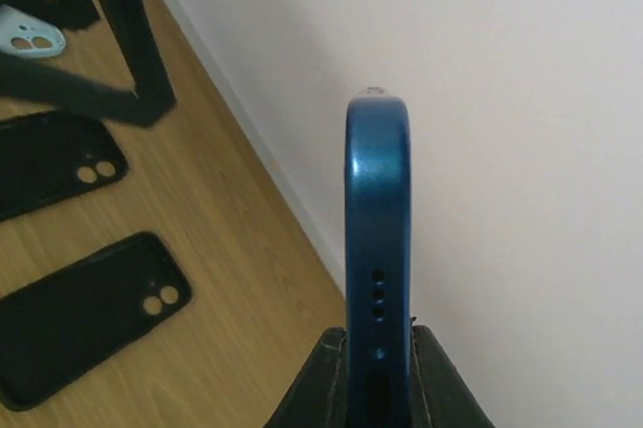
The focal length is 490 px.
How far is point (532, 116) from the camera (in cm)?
42.5
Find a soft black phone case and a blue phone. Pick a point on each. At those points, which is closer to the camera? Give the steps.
Soft black phone case: pixel (52, 330), depth ≈ 35.2 cm
Blue phone: pixel (376, 132), depth ≈ 6.8 cm
Comparison: 6.8 < 35.2
Closer to the camera: blue phone
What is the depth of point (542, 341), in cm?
49.1
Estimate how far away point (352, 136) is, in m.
0.069
